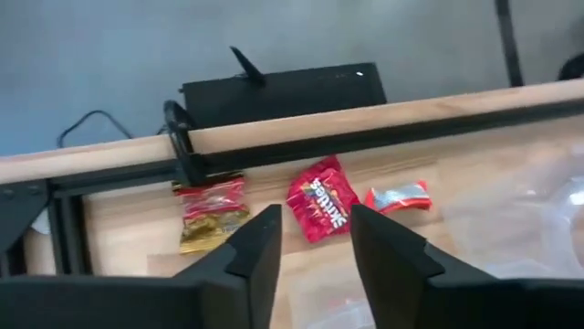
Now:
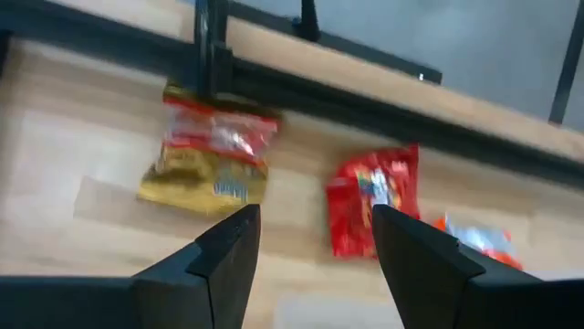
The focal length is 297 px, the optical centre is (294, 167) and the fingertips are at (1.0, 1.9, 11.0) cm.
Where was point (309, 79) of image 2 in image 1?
[249, 146]
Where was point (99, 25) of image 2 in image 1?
[125, 170]
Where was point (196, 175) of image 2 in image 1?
[208, 228]
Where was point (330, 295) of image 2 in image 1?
[319, 267]
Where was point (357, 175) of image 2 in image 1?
[302, 188]
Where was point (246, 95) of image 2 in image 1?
[218, 171]
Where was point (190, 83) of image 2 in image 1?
[184, 180]
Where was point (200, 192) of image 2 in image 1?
[214, 236]
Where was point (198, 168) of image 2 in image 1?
[208, 224]
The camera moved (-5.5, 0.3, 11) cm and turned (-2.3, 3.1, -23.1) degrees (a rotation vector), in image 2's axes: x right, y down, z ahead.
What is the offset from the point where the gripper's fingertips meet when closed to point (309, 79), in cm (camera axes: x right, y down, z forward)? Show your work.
Match in image 1: (249, 146)
Lens distortion: small
With the camera's turn undone = (249, 146) rotated by (2.3, -3.1, 23.1) degrees = (247, 115)
Parallax in x = 247 - 309 = -62 px
Pixels from centre = 247 - 294 = -47 px
Depth = (focal length * move right - pixels from centre * move ahead) / parallax = (297 * (-5.5) - (-47) * 11) / (-62) = (-1633.5 - (-517)) / (-62) = -1116.5 / (-62) = 18.0 cm
Right of the camera = (x - centre x) * depth / focal length = (309 - 294) * 18.0 / 297 = 0.9 cm
Down from the camera = (y - centre y) * depth / focal length = (79 - 167) * 18.0 / 297 = -5.3 cm
From the fingertips = (right, down, depth) - fingertips = (0.9, -5.3, 18.0) - (1.0, 1.9, 11.0) = (-0.1, -7.2, 7.0) cm
Would closing now pinch that exact spot? no
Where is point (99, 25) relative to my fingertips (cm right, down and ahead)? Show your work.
Match in image 1: (125, 170)
Lens distortion: small
With the camera's turn undone = (125, 170) rotated by (2.3, -3.1, 23.1) degrees = (118, 86)
Parallax in y = 86 - 25 = 61 px
Pixels from centre = 86 - 167 = -81 px
Depth = (focal length * move down - pixels from centre * move ahead) / parallax = (297 * 0.3 - (-81) * 11) / 61 = (89.1 - (-891)) / 61 = 980.1 / 61 = 16.1 cm
Right of the camera ≈ -10.8 cm
Down from the camera ≈ -7.8 cm
From the fingertips = (right, down, depth) - fingertips = (-10.8, -7.8, 16.1) - (1.0, 1.9, 11.0) = (-11.8, -9.7, 5.1) cm
Would closing now pinch that exact spot? no
